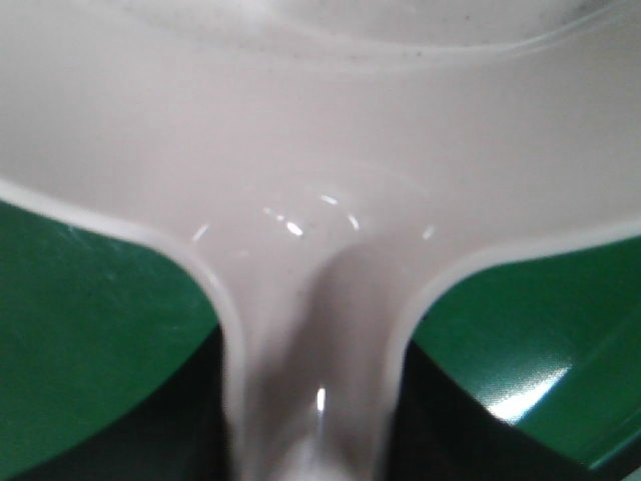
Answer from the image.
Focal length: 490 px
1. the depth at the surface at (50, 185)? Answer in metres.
0.122 metres
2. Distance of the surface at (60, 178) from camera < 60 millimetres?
no
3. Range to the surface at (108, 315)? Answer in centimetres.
17.1 centimetres
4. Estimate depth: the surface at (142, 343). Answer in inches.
7.0 inches
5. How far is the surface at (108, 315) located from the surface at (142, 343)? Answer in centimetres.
1.6 centimetres
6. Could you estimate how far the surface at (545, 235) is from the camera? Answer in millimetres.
137 millimetres
